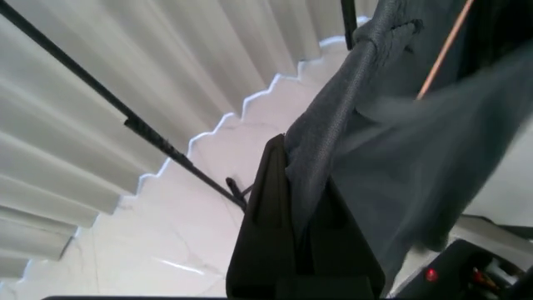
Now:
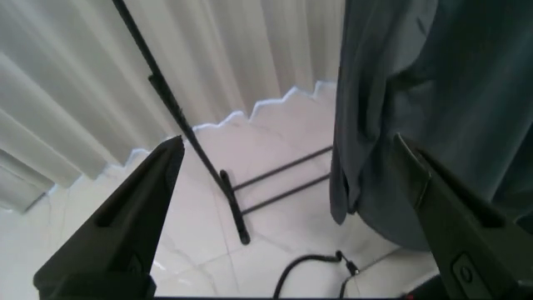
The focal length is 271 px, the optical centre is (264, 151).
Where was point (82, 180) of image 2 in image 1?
[100, 217]
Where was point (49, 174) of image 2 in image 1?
[70, 220]
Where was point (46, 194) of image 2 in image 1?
[73, 237]
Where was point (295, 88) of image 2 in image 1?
[278, 75]
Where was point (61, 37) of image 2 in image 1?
[37, 95]
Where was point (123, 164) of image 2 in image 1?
[134, 193]
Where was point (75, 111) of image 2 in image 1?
[73, 158]
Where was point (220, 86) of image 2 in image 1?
[204, 95]
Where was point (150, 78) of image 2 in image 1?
[126, 123]
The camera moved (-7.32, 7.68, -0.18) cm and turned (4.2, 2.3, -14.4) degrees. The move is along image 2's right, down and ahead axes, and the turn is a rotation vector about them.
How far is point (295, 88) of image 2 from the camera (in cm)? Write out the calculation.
In image 1: (278, 75)
Lens distortion: small
With the camera's turn undone = (278, 75) rotated by (-4.2, -2.3, 14.4) degrees = (283, 100)
Shift in x = 283 − 295 = -12 px
Pixels from centre = 283 − 264 = 19 px
Depth = (focal length × move right − pixels from centre × move ahead) ÷ shift = (271 × (-7.32) − 19 × (-0.18)) ÷ (-12) = (-1983.72 − (-3.42)) ÷ (-12) = -1980.3 ÷ (-12) = 165.0 cm
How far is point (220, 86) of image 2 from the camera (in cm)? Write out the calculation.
In image 1: (204, 95)
Lens distortion: small
With the camera's turn undone = (204, 95) rotated by (-4.2, -2.3, 14.4) degrees = (207, 100)
Shift in y = 100 − 86 = 14 px
Pixels from centre = 100 − 151 = -51 px
Depth = (focal length × move down − pixels from centre × move ahead) ÷ shift = (271 × 7.68 − (-51) × (-0.18)) ÷ 14 = (2081.28 − 9.18) ÷ 14 = 2072.1 ÷ 14 = 148.0 cm
